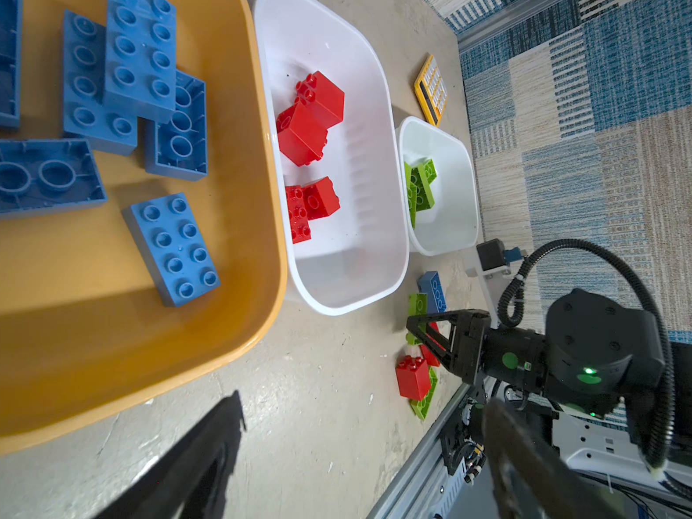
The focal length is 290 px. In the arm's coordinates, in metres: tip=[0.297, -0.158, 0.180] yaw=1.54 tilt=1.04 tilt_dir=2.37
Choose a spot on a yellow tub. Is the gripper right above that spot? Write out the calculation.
Yellow tub: pixel (74, 346)
Going straight down, the gripper lands at: (215, 378)
Error right in the image ≈ -0.053 m
Error up in the image ≈ 0.016 m
Image right, in the arm's axes = (cos(yaw), sin(yaw)) = (cos(1.54), sin(1.54)) = (0.031, 1.000)
Image up, in the arm's axes = (-sin(yaw), cos(yaw)) = (-1.000, 0.031)
Move = error right × image right + error up × image up = -0.053 × (0.031, 1.000) + 0.016 × (-1.000, 0.031) = (-0.018, -0.053) m
Target = tip + move = (0.297, -0.158) + (-0.018, -0.053) = (0.279, -0.211) m
Length of the move = √((-0.018)² + (-0.053)²) = 0.056 m
Lined up (within 0.02 m)? 0.056 ≥ 0.02, so no
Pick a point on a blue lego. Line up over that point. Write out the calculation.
Blue lego: pixel (159, 219)
Going straight down, the gripper lands at: (215, 378)
Error right in the image ≈ -0.028 m
Error up in the image ≈ 0.085 m
Image right, in the arm's axes = (cos(yaw), sin(yaw)) = (cos(1.54), sin(1.54)) = (0.031, 1.000)
Image up, in the arm's axes = (-sin(yaw), cos(yaw)) = (-1.000, 0.031)
Move = error right × image right + error up × image up = -0.028 × (0.031, 1.000) + 0.085 × (-1.000, 0.031) = (-0.086, -0.025) m
Target = tip + move = (0.297, -0.158) + (-0.086, -0.025) = (0.211, -0.183) m
Length of the move = √((-0.086)² + (-0.025)²) = 0.090 m
Lined up to begin with (within 0.02 m)? 0.090 ≥ 0.02, so no
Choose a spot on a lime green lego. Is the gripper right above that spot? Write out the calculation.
Lime green lego: pixel (419, 406)
Going straight down, the gripper lands at: (215, 378)
Error right in the image ≈ 0.322 m
Error up in the image ≈ -0.085 m
Image right, in the arm's axes = (cos(yaw), sin(yaw)) = (cos(1.54), sin(1.54)) = (0.031, 1.000)
Image up, in the arm's axes = (-sin(yaw), cos(yaw)) = (-1.000, 0.031)
Move = error right × image right + error up × image up = 0.322 × (0.031, 1.000) + (-0.085) × (-1.000, 0.031) = (0.095, 0.319) m
Target = tip + move = (0.297, -0.158) + (0.095, 0.319) = (0.392, 0.161) m
Length of the move = √(0.095² + 0.319²) = 0.333 m
Lined up (within 0.02 m)? 0.333 ≥ 0.02, so no
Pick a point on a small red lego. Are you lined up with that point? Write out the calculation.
Small red lego: pixel (320, 95)
Going straight down, the gripper lands at: (215, 378)
Error right in the image ≈ 0.085 m
Error up in the image ≈ 0.228 m
Image right, in the arm's axes = (cos(yaw), sin(yaw)) = (cos(1.54), sin(1.54)) = (0.031, 1.000)
Image up, in the arm's axes = (-sin(yaw), cos(yaw)) = (-1.000, 0.031)
Move = error right × image right + error up × image up = 0.085 × (0.031, 1.000) + 0.228 × (-1.000, 0.031) = (-0.225, 0.092) m
Target = tip + move = (0.297, -0.158) + (-0.225, 0.092) = (0.072, -0.066) m
Length of the move = √((-0.225)² + 0.092²) = 0.243 m
Lined up (within 0.02 m)? 0.243 ≥ 0.02, so no
